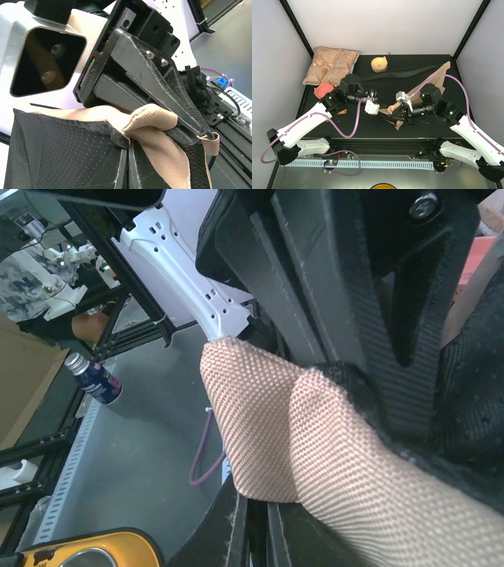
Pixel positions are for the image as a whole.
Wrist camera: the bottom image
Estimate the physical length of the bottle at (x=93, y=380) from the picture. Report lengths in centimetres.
14.0 cm end to end.
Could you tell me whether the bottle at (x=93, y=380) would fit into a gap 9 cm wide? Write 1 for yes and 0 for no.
1
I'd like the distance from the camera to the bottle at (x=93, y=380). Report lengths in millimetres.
It's roughly 679 mm from the lens.
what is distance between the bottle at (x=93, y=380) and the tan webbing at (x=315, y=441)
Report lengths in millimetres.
Roughly 713 mm.
